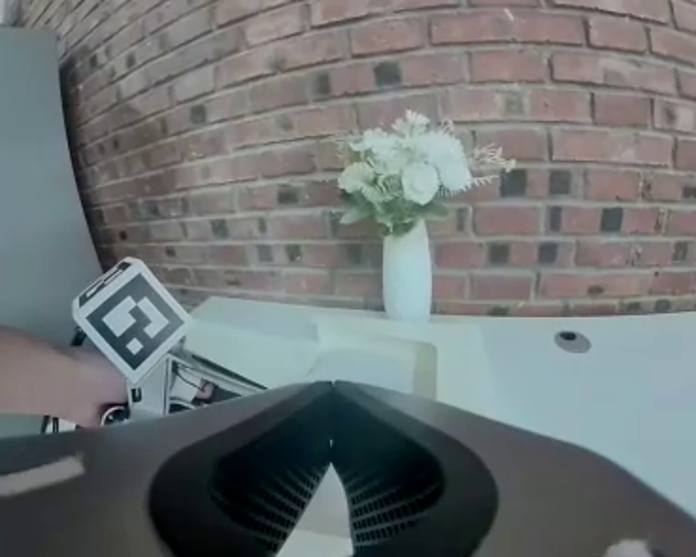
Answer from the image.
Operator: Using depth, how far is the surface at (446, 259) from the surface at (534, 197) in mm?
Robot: 176 millimetres
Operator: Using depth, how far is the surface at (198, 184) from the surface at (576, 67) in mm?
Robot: 703 millimetres
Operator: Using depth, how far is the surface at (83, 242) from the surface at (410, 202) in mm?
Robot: 833 millimetres
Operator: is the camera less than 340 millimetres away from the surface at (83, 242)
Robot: No
